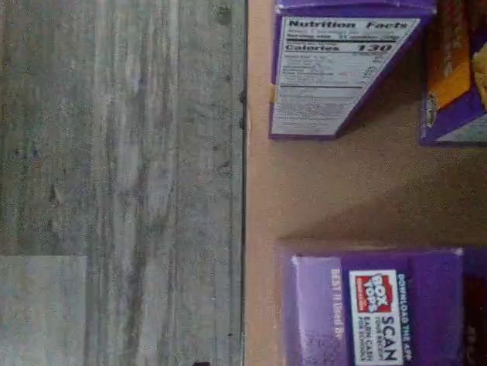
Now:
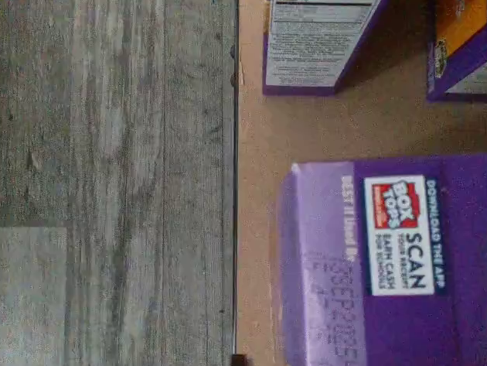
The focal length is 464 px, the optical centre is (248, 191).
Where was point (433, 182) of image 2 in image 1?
[402, 275]
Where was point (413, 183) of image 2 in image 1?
[387, 276]
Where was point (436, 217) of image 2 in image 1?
[405, 303]
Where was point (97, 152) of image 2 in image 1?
[115, 186]
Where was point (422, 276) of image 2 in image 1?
[394, 351]
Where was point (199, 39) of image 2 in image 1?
[211, 81]
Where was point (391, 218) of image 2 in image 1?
[370, 304]
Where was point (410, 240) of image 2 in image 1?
[384, 322]
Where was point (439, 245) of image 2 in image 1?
[407, 326]
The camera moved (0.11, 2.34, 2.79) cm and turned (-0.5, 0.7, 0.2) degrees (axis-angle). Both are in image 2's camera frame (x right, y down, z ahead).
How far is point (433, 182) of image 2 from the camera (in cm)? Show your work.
Same point in image 1: (402, 275)
Lens distortion: small
With the camera's turn undone = (402, 275) rotated by (0.5, -0.7, -0.2) degrees = (396, 270)
Shift in y = 270 - 182 = 88 px
Pixels from centre = 270 - 191 = 79 px
Depth = (focal length × move down - pixels from centre × move ahead) / shift = (464 × 2.34 - 79 × 2.79) / 88 = (1085.76 - 220.41) / 88 = 865.35 / 88 = 9.8 cm
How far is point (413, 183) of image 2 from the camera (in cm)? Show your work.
Same point in image 1: (387, 276)
Lens distortion: small
With the camera's turn undone = (387, 276) rotated by (0.5, -0.7, -0.2) degrees = (381, 271)
Shift in y = 271 - 183 = 88 px
Pixels from centre = 271 - 191 = 80 px
Depth = (focal length × move down - pixels from centre × move ahead) / shift = (464 × 2.34 - 80 × 2.79) / 88 = (1085.76 - 223.2) / 88 = 862.56 / 88 = 9.8 cm
